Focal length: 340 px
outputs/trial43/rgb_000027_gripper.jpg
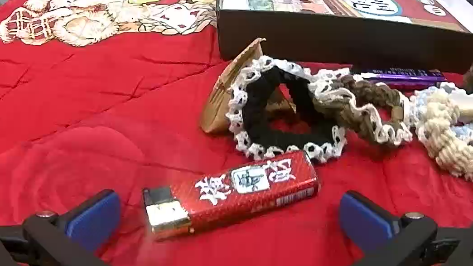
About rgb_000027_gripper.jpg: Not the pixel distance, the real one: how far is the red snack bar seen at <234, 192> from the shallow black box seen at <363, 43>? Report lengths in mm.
~165 millimeters
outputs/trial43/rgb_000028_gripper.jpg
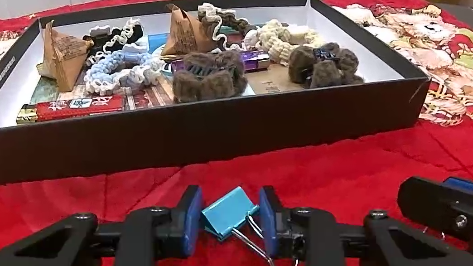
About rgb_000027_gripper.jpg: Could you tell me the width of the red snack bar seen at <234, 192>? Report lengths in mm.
~22 millimeters
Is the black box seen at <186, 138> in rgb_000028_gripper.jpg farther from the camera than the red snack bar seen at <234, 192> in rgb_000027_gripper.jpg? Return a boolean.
true
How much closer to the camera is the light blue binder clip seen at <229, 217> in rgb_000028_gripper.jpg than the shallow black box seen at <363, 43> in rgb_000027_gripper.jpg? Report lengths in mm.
98 millimeters
